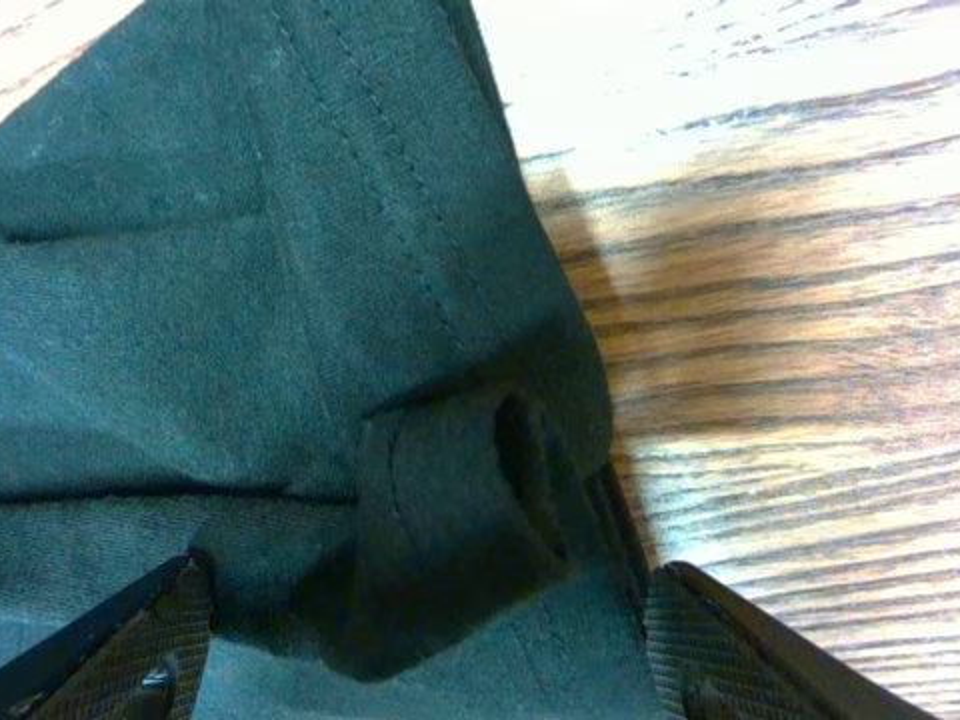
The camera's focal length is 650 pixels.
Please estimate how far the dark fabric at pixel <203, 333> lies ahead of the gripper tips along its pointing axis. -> The gripper's remaining advance to be level with the dark fabric at pixel <203, 333> is 4.0 cm.
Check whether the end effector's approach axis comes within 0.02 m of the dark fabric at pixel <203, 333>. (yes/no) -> No
